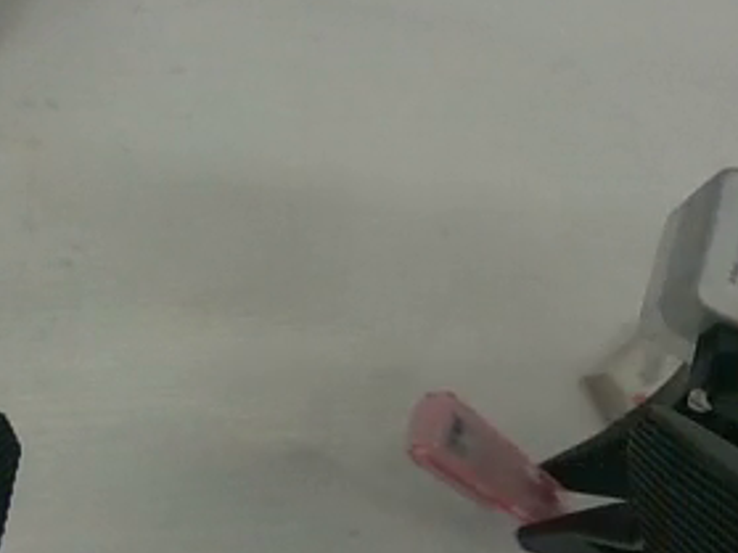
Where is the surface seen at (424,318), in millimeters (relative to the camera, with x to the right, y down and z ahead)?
(23, 18, 429)

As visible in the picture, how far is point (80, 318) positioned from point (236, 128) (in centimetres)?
10.0

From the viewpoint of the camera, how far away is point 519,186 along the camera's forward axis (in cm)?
47.2

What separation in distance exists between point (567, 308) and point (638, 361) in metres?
0.040

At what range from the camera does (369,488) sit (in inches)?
15.61

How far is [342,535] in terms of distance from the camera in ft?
1.268

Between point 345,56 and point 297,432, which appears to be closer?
point 297,432

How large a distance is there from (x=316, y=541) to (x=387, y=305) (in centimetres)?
9.9

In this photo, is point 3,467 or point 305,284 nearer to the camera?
point 3,467

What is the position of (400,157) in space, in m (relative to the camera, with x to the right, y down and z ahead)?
(0.014, -0.050, 0.443)

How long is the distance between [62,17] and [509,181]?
0.669 feet

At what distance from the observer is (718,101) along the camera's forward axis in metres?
0.556

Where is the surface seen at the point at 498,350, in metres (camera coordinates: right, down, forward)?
(0.056, 0.032, 0.443)

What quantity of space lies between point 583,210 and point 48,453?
0.883 ft

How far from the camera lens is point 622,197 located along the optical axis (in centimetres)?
50.3

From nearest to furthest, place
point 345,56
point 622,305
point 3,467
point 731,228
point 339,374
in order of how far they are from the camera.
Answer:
1. point 3,467
2. point 731,228
3. point 339,374
4. point 345,56
5. point 622,305

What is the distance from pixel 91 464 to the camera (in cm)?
34.7

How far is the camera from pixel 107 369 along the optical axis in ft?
1.174

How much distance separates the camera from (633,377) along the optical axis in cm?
45.8

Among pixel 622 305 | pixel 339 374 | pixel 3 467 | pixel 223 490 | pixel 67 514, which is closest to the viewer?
pixel 3 467

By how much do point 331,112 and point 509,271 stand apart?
105mm

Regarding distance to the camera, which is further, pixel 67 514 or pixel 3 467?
pixel 67 514

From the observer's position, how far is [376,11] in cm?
45.6
